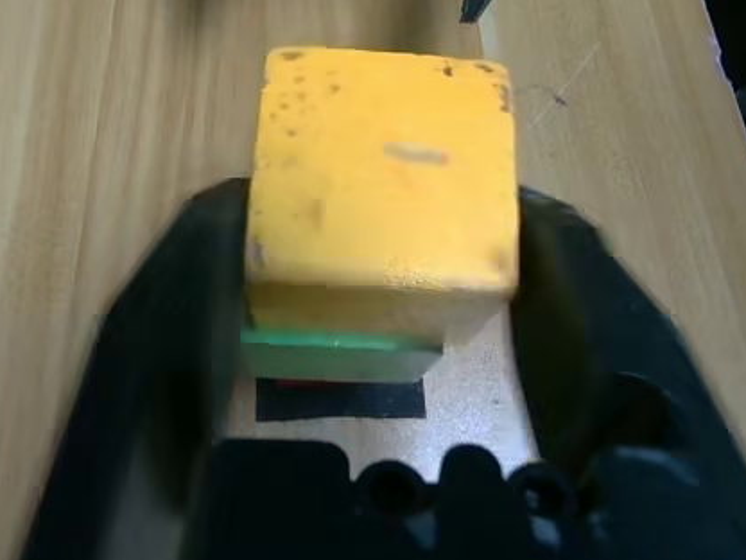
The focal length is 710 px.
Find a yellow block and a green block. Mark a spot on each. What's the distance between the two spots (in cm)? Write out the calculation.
Yellow block: pixel (384, 187), depth ~ 10.8 cm
Green block: pixel (339, 350), depth ~ 12.5 cm
Difference across the image ~ 3.0 cm
Depth difference = 12.5 - 10.8 = 1.7 cm
Straight-line distance = sqrt(difference across the image**2 + depth difference**2) = sqrt(3.0**2 + 1.7**2) = 3.4 cm
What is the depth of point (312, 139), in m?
0.11
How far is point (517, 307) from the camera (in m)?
0.11
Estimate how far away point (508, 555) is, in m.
0.06
